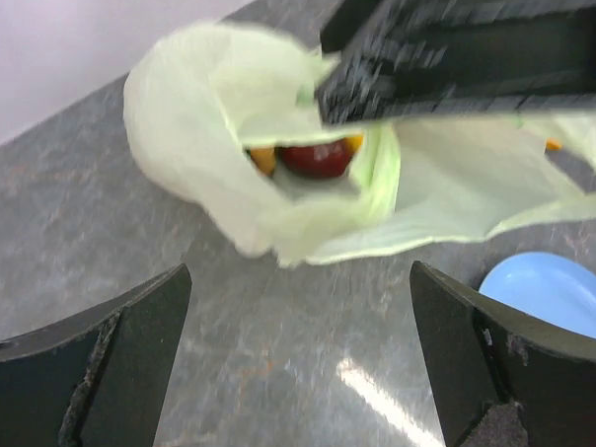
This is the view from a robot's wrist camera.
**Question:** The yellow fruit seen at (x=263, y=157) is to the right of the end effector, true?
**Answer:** no

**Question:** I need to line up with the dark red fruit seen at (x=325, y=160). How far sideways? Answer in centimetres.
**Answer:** right: 2.7

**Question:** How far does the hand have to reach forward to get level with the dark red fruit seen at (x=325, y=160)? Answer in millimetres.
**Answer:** 260

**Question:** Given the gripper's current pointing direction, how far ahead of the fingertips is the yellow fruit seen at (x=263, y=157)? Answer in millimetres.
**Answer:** 270

